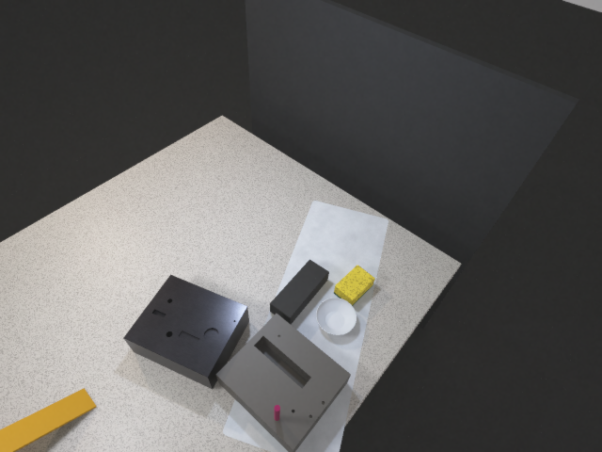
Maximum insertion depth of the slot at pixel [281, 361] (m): 0.039 m
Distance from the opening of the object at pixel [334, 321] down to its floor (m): 0.023 m
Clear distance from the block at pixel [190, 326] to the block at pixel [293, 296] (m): 0.053 m
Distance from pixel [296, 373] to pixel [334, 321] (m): 0.152 m
